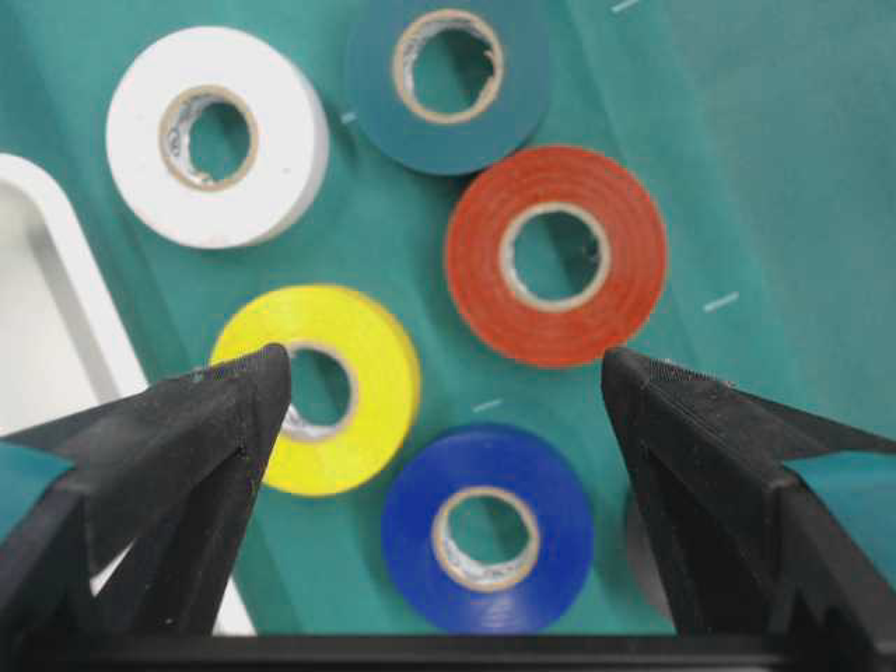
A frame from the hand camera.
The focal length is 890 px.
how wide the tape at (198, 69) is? about 79 millimeters
